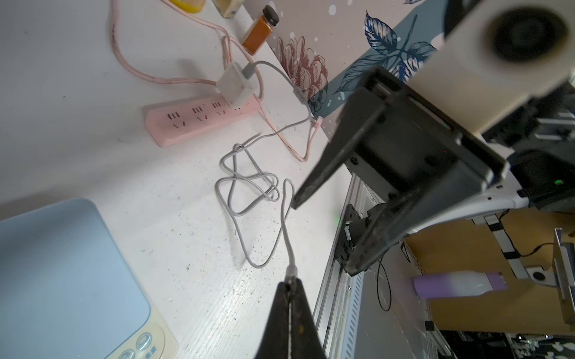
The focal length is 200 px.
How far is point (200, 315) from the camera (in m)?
0.243
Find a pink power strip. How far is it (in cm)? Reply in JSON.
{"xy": [178, 122], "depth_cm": 28.8}
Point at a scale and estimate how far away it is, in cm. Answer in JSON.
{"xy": [76, 307], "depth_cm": 15.8}
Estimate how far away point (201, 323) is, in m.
0.241
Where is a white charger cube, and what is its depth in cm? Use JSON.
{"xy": [236, 89], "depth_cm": 35.2}
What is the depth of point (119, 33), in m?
0.303
